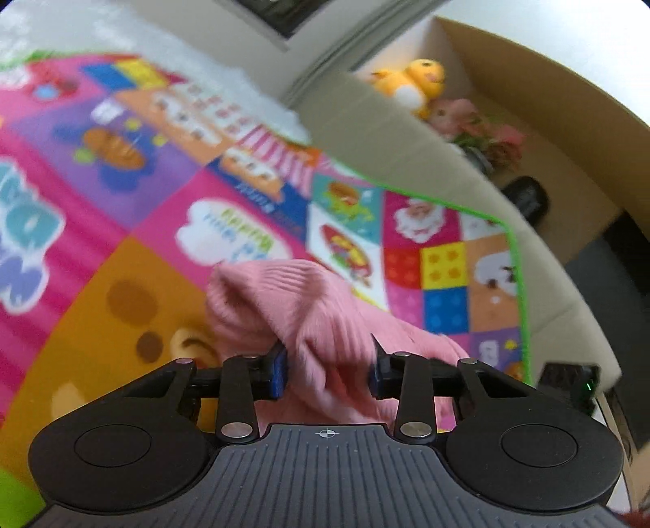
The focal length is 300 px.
<question>At what distance from the camera does the spot at x=390, y=158 appear? A rough figure will do.</question>
<answer>The depth is 701 mm.</answer>
<question>which one is more distant the spot at x=516, y=458 or the spot at x=177, y=391</question>
<answer>That would be the spot at x=177, y=391.</answer>
<question>how far away is the spot at x=233, y=428 from the camera in this shot
A rough figure will do.</question>
<answer>59 mm.</answer>
<question>Quick one: depth of the spot at x=268, y=381? A rough figure will do.</question>
<answer>That's 93 mm.</answer>
<question>For this image, determine the depth of the spot at x=380, y=137. A rough figure will do.</question>
<answer>Estimated at 755 mm.</answer>
